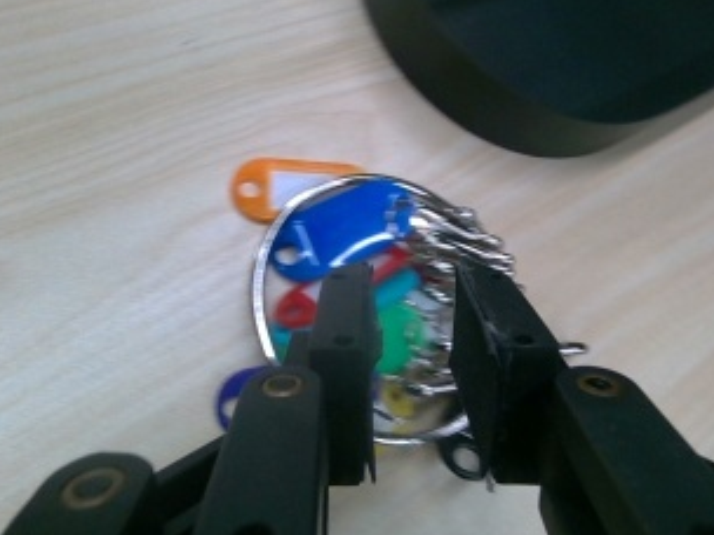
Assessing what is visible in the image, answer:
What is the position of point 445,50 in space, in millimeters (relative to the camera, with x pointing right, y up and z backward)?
(29, 73, -170)

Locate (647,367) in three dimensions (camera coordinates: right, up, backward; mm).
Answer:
(112, -39, -194)

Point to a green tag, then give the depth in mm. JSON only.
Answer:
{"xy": [400, 324], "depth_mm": 155}

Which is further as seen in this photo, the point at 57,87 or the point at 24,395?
the point at 57,87

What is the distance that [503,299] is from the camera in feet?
0.294

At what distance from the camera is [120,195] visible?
0.511 ft

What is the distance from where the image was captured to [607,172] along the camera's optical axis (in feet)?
0.693

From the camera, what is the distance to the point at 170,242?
0.512 feet

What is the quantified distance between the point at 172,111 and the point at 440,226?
0.094 meters

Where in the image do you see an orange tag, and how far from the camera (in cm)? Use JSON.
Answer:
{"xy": [271, 181], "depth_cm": 16.8}

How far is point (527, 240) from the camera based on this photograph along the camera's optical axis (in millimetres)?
192

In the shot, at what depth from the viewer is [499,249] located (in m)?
0.174

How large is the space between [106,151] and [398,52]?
106 millimetres

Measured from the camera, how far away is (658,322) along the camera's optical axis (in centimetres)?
20.0

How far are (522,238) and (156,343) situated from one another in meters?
0.133

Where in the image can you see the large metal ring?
(266, 242)

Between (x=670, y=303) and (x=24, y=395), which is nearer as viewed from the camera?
(x=24, y=395)

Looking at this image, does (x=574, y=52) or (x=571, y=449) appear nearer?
(x=571, y=449)

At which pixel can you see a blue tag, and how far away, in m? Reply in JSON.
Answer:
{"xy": [337, 226], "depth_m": 0.159}

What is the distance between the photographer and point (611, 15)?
0.233 m

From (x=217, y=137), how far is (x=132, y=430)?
93 mm
